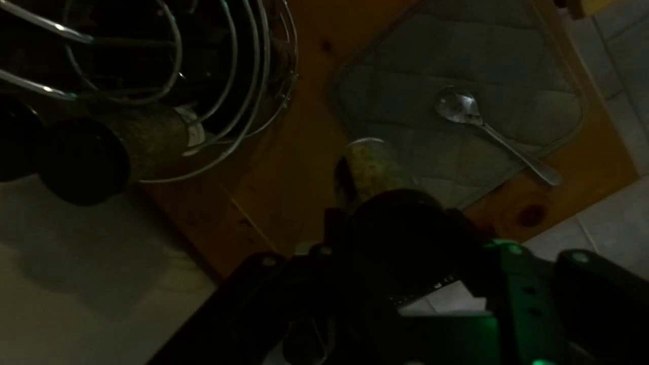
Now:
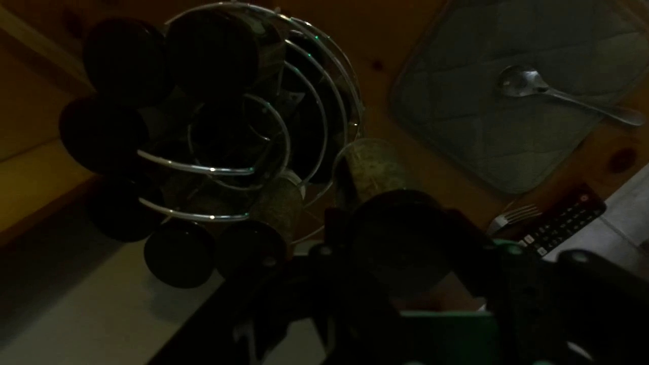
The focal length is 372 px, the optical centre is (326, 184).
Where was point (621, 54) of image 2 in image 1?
[554, 110]
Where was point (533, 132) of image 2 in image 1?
[458, 162]
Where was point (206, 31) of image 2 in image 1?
out of view
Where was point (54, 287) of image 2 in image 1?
out of view
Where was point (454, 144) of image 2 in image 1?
hidden
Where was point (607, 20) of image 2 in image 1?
[550, 72]
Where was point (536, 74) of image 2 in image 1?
[473, 101]
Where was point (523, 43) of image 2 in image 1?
[469, 69]
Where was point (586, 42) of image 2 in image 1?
[526, 88]
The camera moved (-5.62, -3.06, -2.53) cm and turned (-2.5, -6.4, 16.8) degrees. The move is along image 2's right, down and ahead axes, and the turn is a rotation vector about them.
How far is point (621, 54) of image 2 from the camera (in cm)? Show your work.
In image 1: (554, 110)
Lens distortion: small
Corrected for the turn = (554, 110) rotated by (2.5, 6.4, -16.8) degrees = (581, 12)
Parallax in y = 12 − 54 = -42 px
Pixels from centre = 12 − 184 = -172 px
Depth = (focal length × move down − pixels from centre × move ahead) ÷ parallax = (372 × (-3.06) − (-172) × (-2.53)) ÷ (-42) = (-1138.32 − 435.16) ÷ (-42) = -1573.48 ÷ (-42) = 37.5 cm
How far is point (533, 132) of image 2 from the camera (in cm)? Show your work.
In image 1: (458, 162)
Lens distortion: small
Corrected for the turn = (458, 162) rotated by (2.5, 6.4, -16.8) degrees = (492, 99)
Parallax in x = 492 − 533 = -41 px
Pixels from centre = 492 − 326 = 166 px
Depth = (focal length × move right − pixels from centre × move ahead) ÷ parallax = (372 × (-5.62) − 166 × (-2.53)) ÷ (-41) = (-2090.64 − (-419.98)) ÷ (-41) = -1670.66 ÷ (-41) = 40.7 cm
